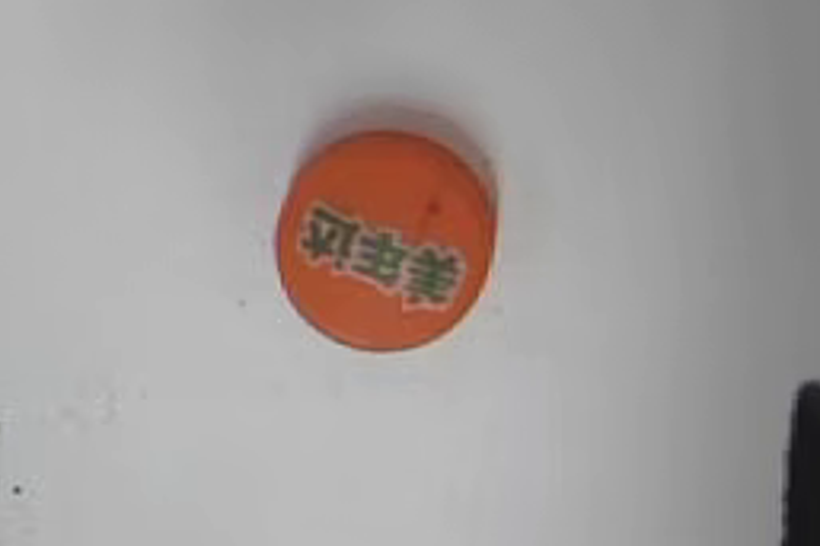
the orange cap breadth:
0.028 m
camera range to the orange cap:
0.200 m
